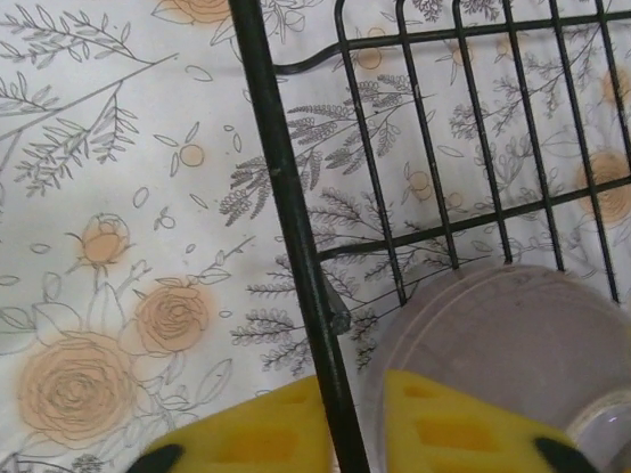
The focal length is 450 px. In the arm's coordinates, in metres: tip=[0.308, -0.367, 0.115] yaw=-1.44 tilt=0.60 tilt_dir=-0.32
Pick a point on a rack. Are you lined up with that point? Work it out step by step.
Rack: at (325, 312)
Going straight down, the gripper lands at: (292, 331)
Gap right in the image ≈ -0.012 m (as if seen from straight overhead; perspective puts the point's pixel right of the landing spot)
Gap up in the image ≈ 0.020 m
Image right, in the arm's axes = (cos(yaw), sin(yaw)) = (cos(-1.44), sin(-1.44)) = (0.130, -0.991)
Image up, in the arm's axes = (-sin(yaw), cos(yaw)) = (0.991, 0.130)
Move = gap right * image right + gap up * image up = -0.012 * (0.130, -0.991) + 0.020 * (0.991, 0.130) = (0.018, 0.014) m
Target = tip + move = (0.308, -0.367) + (0.018, 0.014) = (0.326, -0.353) m
Length of the move = sqrt(0.018^2 + 0.014^2) = 0.023 m
Lined up (within 0.02 m)? 0.023 >= 0.02, so no
